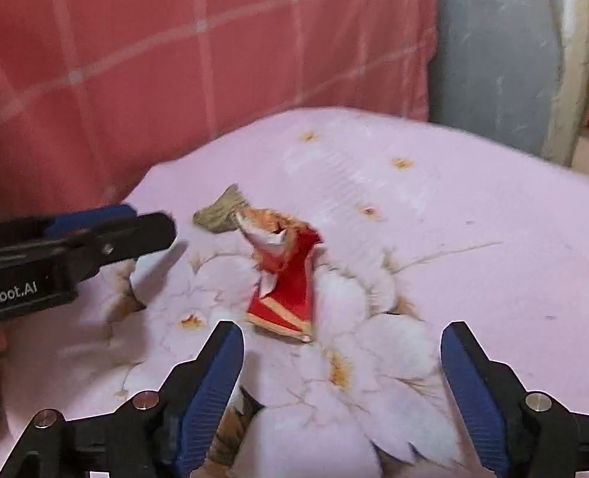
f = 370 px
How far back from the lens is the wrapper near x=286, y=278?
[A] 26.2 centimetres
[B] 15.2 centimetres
[B]
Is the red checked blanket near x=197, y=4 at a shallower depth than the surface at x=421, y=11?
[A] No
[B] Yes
[B]
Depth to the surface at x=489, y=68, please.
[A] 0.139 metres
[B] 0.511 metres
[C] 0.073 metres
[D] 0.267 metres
[B]
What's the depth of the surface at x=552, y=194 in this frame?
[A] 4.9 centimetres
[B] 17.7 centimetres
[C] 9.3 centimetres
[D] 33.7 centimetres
[B]
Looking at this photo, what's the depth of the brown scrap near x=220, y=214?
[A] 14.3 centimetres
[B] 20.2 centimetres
[B]
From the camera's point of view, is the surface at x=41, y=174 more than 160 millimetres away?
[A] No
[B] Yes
[B]
